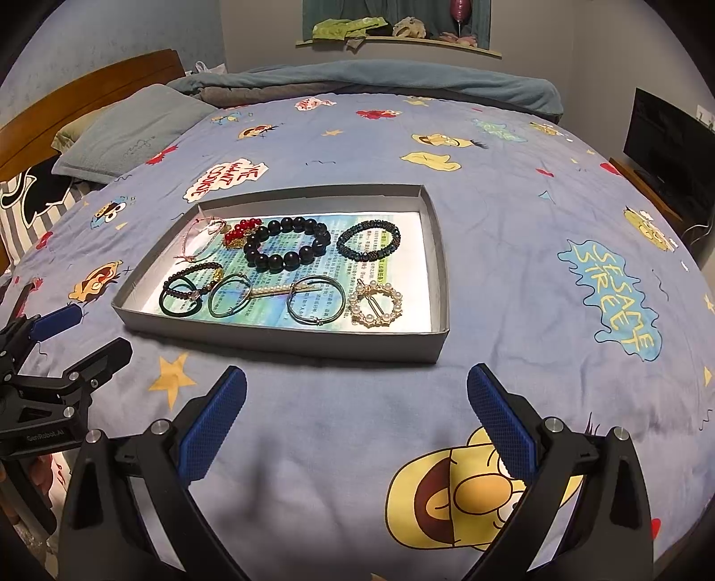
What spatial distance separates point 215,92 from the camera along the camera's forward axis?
35.89 inches

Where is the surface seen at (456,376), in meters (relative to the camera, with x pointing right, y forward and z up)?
(0.066, 0.162, -0.053)

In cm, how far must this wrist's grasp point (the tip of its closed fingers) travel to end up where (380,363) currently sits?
4.8

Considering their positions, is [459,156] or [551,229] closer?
[551,229]

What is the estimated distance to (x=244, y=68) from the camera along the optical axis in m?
1.62

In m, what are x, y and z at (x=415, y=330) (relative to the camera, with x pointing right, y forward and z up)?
(0.044, 0.190, -0.026)

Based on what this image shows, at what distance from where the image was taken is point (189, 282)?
244 millimetres

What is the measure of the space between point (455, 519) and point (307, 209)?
0.32 meters

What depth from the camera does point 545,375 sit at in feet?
0.50

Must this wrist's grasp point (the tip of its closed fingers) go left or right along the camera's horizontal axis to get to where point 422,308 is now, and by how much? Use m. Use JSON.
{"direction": "right", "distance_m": 0.050}

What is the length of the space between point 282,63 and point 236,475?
2572 mm

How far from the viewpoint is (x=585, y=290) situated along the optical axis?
204 millimetres

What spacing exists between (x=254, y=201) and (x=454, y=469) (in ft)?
1.10

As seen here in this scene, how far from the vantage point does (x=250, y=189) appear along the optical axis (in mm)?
385

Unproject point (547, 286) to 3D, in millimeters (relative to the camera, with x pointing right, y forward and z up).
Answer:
(181, 211, 7)

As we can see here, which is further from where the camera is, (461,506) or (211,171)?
(211,171)

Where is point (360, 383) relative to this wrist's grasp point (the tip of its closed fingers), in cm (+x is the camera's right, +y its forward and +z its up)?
(0.4, 3.8, -2.0)

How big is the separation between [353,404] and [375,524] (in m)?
0.08

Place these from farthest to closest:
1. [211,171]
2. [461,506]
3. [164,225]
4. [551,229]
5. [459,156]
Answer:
[211,171] > [459,156] > [164,225] > [551,229] > [461,506]

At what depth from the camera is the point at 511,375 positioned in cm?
15.7

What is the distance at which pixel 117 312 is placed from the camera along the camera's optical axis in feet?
0.63

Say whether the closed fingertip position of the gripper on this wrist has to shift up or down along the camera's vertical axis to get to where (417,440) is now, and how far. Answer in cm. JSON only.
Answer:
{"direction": "down", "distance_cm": 5.0}

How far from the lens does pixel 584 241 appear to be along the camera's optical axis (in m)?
0.25

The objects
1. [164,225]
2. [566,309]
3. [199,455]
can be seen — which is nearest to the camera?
[199,455]

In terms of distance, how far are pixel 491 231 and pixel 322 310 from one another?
200mm

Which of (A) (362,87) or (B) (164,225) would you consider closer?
(B) (164,225)

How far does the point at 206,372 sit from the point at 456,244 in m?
0.25
